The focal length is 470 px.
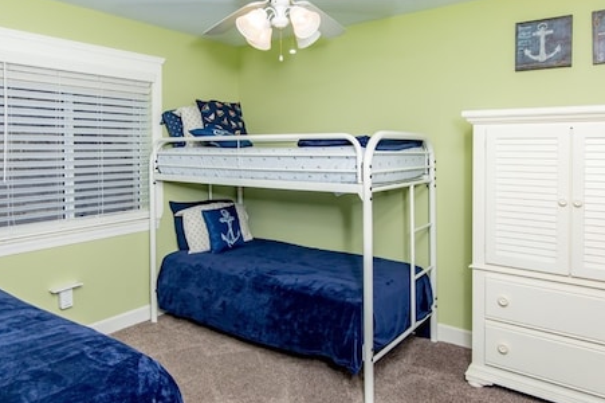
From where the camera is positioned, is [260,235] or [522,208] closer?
[522,208]

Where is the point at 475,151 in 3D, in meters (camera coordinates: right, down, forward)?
(0.95, -0.28, 2.63)

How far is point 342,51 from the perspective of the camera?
3627 millimetres

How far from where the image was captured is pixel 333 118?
12.2ft

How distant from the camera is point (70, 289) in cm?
309

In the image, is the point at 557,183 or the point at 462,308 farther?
the point at 462,308

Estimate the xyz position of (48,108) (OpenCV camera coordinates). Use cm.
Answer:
(-164, -60, 300)

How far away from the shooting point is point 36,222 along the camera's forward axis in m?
2.97

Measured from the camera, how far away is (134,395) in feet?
4.85

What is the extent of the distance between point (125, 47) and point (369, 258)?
7.68ft

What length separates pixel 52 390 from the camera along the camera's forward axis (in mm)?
1370

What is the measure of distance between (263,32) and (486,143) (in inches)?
52.0

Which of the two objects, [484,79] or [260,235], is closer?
[484,79]

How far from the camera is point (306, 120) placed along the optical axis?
389 centimetres

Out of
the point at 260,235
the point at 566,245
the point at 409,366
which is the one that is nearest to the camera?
the point at 566,245

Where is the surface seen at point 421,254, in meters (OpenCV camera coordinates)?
(0.84, 0.37, 3.34)

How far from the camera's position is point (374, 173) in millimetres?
2515

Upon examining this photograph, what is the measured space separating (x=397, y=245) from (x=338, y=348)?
108 cm

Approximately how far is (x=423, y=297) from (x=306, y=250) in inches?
36.7

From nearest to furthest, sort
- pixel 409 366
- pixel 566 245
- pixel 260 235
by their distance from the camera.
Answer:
1. pixel 566 245
2. pixel 409 366
3. pixel 260 235

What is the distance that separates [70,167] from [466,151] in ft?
8.64

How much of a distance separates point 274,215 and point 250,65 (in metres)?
1.37

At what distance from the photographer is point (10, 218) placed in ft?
9.32
